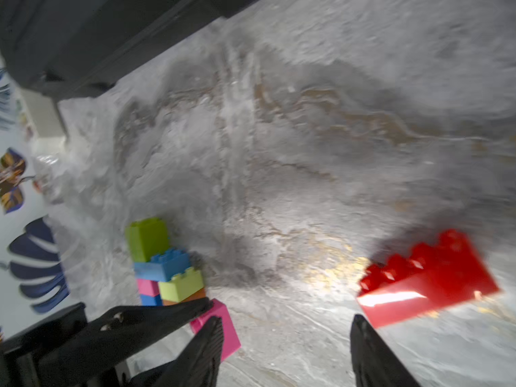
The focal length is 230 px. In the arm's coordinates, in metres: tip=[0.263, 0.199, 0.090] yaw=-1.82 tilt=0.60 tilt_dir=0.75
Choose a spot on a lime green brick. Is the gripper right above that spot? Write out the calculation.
Lime green brick: at (147, 236)
Going straight down, the gripper lands at: (346, 259)
Offset right in the image ≈ -0.219 m
Offset up in the image ≈ -0.014 m (as if seen from straight overhead; perspective puts the point's pixel above the landing spot)
Image right, in the arm's axes = (cos(yaw), sin(yaw)) = (cos(-1.82), sin(-1.82)) = (-0.247, -0.969)
Image up, in the arm's axes = (-sin(yaw), cos(yaw)) = (0.969, -0.247)
Move = offset right × image right + offset up × image up = -0.219 × (-0.247, -0.969) + (-0.014) × (0.969, -0.247) = (0.041, 0.216) m
Goal = tip + move = (0.263, 0.199) + (0.041, 0.216) = (0.304, 0.415) m
Length of the move = √(0.041² + 0.216²) = 0.220 m
Lined up (within 0.02 m)? 0.220 ≥ 0.02, so no
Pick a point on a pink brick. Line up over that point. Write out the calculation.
Pink brick: at (149, 289)
Going straight down, the gripper lands at: (346, 259)
Offset right in the image ≈ -0.216 m
Offset up in the image ≈ -0.071 m
Image right, in the arm's axes = (cos(yaw), sin(yaw)) = (cos(-1.82), sin(-1.82)) = (-0.247, -0.969)
Image up, in the arm's axes = (-sin(yaw), cos(yaw)) = (0.969, -0.247)
Move = offset right × image right + offset up × image up = -0.216 × (-0.247, -0.969) + (-0.071) × (0.969, -0.247) = (-0.015, 0.227) m
Goal = tip + move = (0.263, 0.199) + (-0.015, 0.227) = (0.248, 0.426) m
Length of the move = √((-0.015)² + 0.227²) = 0.227 m
Lined up to begin with (within 0.02 m)? 0.227 ≥ 0.02, so no
